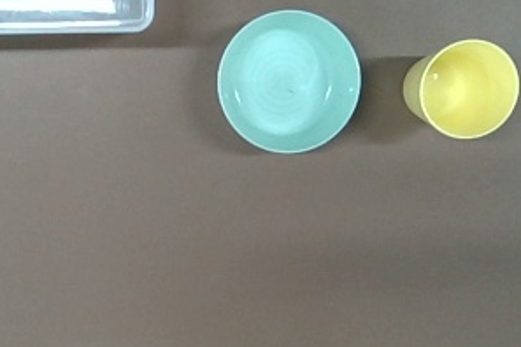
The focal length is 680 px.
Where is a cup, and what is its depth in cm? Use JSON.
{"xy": [463, 88], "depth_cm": 57.6}
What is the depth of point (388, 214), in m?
0.624
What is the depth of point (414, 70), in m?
0.574
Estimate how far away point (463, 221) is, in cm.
62.2
